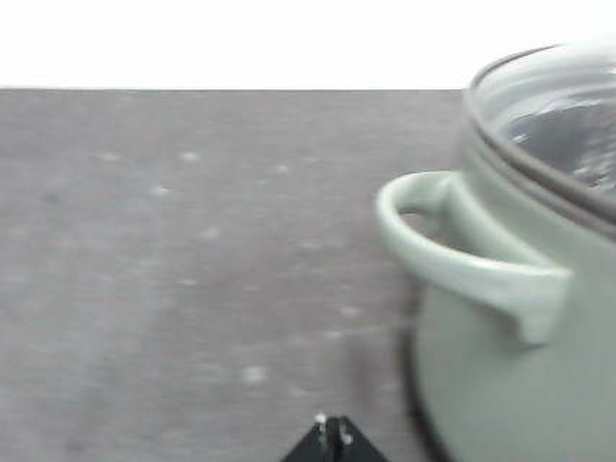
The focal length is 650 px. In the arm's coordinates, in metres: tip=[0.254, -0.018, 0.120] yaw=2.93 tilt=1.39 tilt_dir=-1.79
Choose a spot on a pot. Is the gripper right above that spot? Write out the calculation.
Pot: pixel (597, 259)
Going straight down, the gripper lands: below the picture
Error right in the picture ≈ 0.068 m
Error up in the picture ≈ 0.052 m
Picture right, in the arm's axes = (cos(yaw), sin(yaw)) = (cos(2.93), sin(2.93)) = (-0.978, 0.210)
Picture up, in the arm's axes = (-sin(yaw), cos(yaw)) = (-0.210, -0.978)
Move = error right × picture right + error up × picture up = 0.068 × (-0.978, 0.210) + 0.052 × (-0.210, -0.978) = (-0.077, -0.037) m
New position = tip + move = (0.254, -0.018) + (-0.077, -0.037) = (0.177, -0.055) m
Distance to move = √((-0.077)² + (-0.037)²) = 0.085 m
Lined up (within 0.02 m)? 0.085 ≥ 0.02, so no
